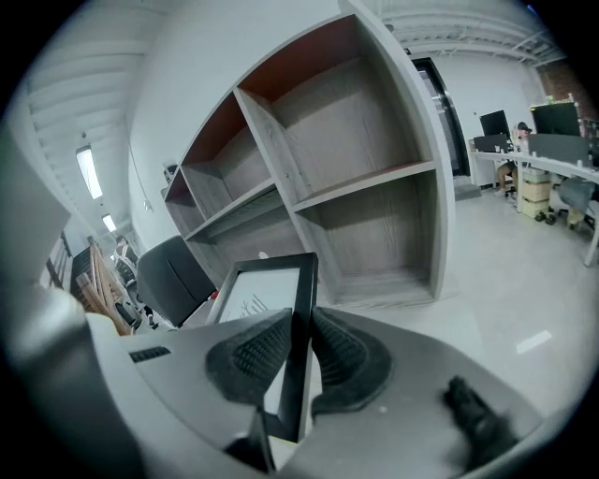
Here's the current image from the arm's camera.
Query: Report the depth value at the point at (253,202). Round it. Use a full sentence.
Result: Measured from the camera, the point at (253,202) is 43 cm away.
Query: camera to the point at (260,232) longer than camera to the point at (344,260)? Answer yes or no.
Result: Yes.
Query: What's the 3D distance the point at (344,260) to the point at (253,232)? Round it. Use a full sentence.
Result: Measured point to point, the point at (344,260) and the point at (253,232) are 35 cm apart.
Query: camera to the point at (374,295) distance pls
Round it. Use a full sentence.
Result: The depth of the point at (374,295) is 32 cm.
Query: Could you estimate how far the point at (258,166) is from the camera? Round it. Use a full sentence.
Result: The estimated depth of the point at (258,166) from the camera is 38 cm.
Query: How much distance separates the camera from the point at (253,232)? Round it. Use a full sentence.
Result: The camera sees the point at (253,232) at a depth of 53 cm.
